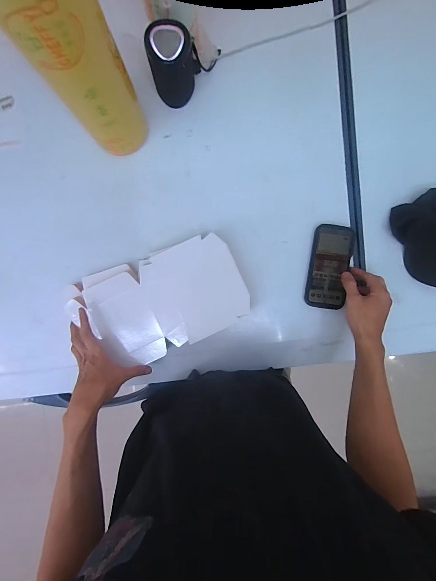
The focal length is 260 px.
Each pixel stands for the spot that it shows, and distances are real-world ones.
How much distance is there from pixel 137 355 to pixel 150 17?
577mm

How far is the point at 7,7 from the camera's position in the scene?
238mm

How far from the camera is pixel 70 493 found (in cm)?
35.9

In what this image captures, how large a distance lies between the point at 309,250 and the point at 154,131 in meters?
0.390

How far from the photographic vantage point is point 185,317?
49.9cm

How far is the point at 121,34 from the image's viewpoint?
17.53 inches

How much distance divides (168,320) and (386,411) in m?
0.395

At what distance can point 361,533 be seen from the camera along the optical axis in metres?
0.346

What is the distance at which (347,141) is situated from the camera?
0.530 m

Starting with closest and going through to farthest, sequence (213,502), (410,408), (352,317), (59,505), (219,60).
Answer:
(59,505) → (213,502) → (352,317) → (219,60) → (410,408)

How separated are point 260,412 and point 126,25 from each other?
2.328 ft

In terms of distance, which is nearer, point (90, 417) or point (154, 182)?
point (90, 417)

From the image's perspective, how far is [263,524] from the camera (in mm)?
387

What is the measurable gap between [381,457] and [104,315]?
510 millimetres

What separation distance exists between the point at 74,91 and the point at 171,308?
352 mm

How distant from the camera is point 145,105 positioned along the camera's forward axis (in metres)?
0.506

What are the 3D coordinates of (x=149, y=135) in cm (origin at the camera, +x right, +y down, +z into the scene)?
(-13.5, -30.5, 51.1)

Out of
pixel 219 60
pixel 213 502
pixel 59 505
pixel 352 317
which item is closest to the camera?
pixel 59 505

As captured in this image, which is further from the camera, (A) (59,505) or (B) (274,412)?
(B) (274,412)

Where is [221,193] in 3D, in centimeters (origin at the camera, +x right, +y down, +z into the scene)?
(0.8, -20.0, 53.7)

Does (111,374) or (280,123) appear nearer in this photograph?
(111,374)

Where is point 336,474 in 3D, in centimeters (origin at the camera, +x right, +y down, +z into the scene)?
(17.8, 27.7, 38.9)

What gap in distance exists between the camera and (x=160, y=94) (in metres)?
0.501
